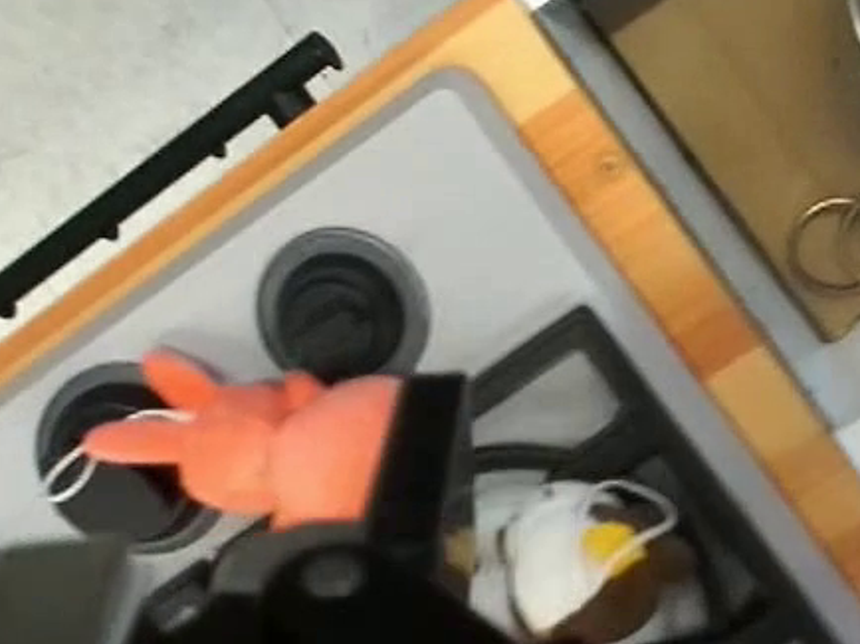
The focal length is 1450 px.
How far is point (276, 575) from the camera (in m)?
0.113
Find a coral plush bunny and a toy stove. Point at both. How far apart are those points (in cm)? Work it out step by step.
Coral plush bunny: at (268, 444), depth ~ 38.5 cm
Toy stove: at (401, 266), depth ~ 39.8 cm
Offset across the image ~ 5.8 cm
Depth offset = 39.8 - 38.5 = 1.3 cm
Straight-line distance = sqrt(offset across the image**2 + depth offset**2) = sqrt(5.8**2 + 1.3**2) = 5.9 cm
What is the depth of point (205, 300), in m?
0.411
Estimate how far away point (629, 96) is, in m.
0.453
